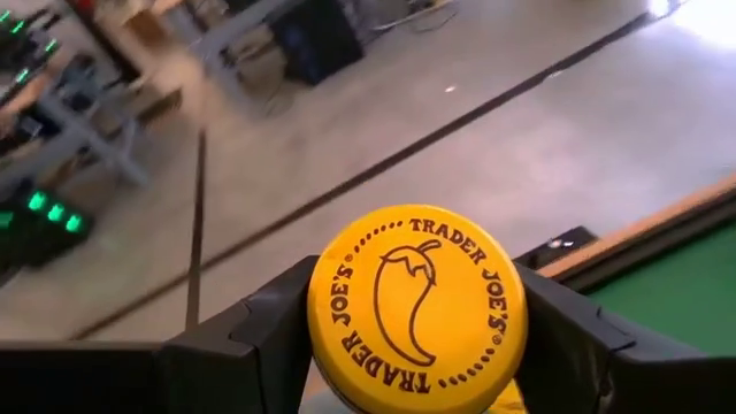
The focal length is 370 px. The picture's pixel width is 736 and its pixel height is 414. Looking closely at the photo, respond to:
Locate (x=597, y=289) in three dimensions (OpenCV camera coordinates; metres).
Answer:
(0.182, 0.063, 0.297)

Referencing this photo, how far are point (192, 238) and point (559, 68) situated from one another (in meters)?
2.11

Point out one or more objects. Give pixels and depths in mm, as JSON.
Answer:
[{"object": "bright yellow lid", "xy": [416, 309], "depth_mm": 79}]

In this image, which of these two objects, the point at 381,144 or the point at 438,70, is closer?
the point at 381,144

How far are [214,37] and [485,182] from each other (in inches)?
87.84

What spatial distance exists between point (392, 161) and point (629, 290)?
1.52 m

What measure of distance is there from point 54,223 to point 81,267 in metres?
0.47

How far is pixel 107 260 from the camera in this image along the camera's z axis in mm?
2434

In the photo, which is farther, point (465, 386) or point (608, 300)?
point (608, 300)

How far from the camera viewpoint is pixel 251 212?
6.650 ft

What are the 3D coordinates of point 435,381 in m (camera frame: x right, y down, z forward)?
(0.013, 0.034, 0.074)

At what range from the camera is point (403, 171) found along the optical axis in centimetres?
169.2

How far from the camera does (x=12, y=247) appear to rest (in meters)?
2.74

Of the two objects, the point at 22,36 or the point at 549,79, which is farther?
the point at 22,36

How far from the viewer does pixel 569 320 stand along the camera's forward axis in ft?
0.22

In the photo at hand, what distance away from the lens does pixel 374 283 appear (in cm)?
8.2

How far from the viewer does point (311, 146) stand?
2144 mm

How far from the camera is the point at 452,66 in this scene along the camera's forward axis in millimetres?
2013
